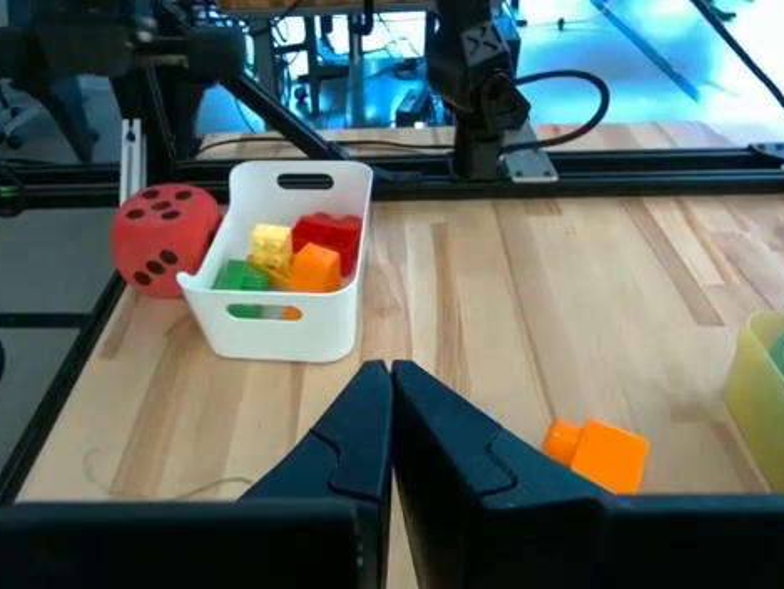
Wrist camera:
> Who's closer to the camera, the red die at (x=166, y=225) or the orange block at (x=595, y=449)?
the orange block
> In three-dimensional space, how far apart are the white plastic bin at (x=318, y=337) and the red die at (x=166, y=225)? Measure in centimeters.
16.7 cm
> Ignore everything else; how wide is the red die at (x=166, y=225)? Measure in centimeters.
8.5 cm
